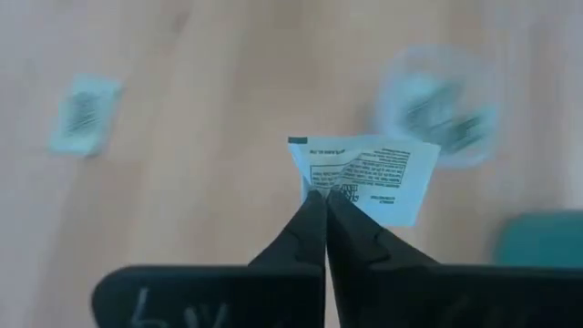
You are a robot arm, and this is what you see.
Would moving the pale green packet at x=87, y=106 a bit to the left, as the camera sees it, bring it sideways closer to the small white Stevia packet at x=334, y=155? no
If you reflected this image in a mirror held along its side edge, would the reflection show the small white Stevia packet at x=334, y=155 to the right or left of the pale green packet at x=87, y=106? left
